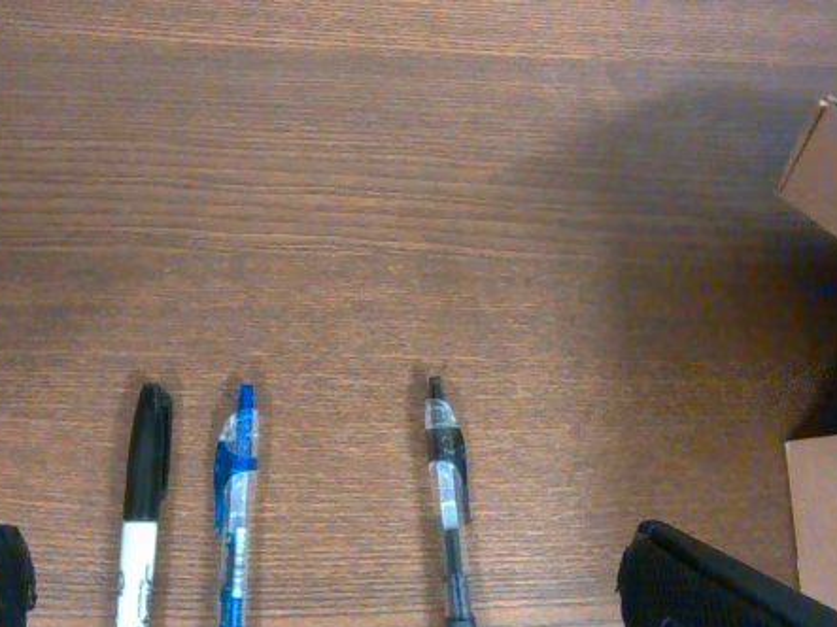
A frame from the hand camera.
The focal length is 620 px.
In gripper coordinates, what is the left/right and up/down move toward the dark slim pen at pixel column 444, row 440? Right 42mm, down 63mm
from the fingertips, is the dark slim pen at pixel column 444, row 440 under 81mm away No
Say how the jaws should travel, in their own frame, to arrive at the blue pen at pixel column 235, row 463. Left 36mm, down 67mm, forward 112mm
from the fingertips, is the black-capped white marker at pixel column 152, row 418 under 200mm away Yes
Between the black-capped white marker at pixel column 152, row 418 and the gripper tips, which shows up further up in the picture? The black-capped white marker at pixel column 152, row 418
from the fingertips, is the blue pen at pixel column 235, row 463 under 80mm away No
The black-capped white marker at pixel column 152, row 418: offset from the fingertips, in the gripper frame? Left 68mm, down 54mm, forward 122mm
